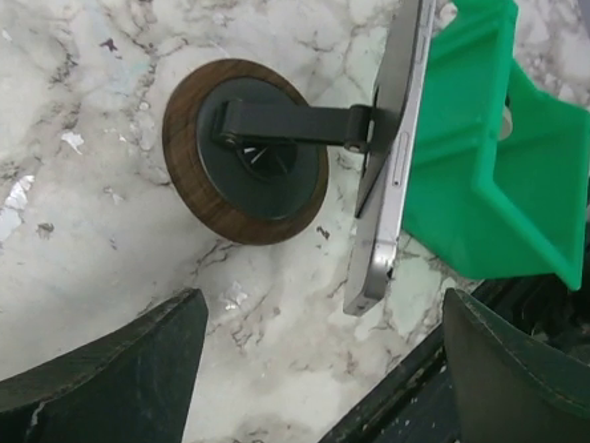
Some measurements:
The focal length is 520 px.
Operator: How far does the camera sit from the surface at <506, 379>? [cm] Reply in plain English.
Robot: The distance from the camera to the surface at <506, 379> is 8.2 centimetres.
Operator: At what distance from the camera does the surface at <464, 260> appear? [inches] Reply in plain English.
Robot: Along the camera's viewing axis, the surface at <464, 260> is 13.1 inches out.
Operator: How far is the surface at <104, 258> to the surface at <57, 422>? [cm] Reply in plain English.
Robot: The Euclidean distance from the surface at <104, 258> to the surface at <57, 422> measures 14.9 centimetres.
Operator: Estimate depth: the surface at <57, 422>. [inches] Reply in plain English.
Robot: From the lens, the surface at <57, 422> is about 2.9 inches away.
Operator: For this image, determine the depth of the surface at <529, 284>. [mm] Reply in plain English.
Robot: Measured from the camera, the surface at <529, 284> is 418 millimetres away.
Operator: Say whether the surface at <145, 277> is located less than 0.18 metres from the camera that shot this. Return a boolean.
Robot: False
